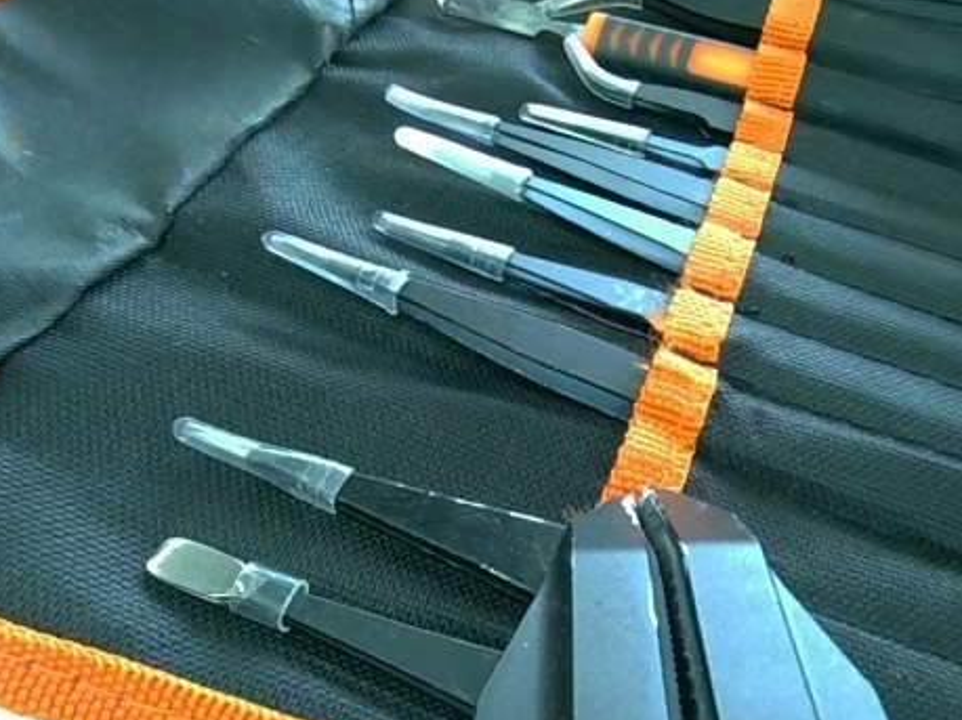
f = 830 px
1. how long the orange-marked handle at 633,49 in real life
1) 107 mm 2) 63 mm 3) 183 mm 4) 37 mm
4)
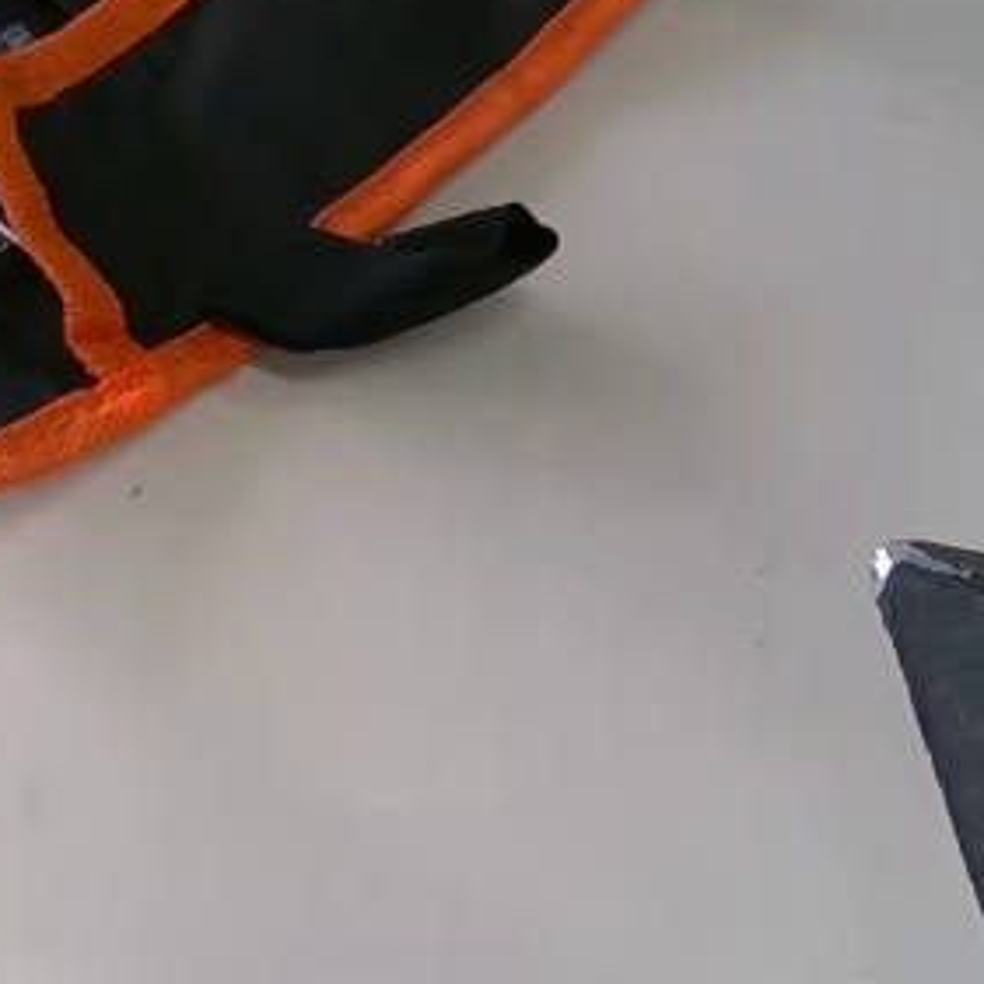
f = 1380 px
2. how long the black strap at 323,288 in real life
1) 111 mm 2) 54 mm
2)
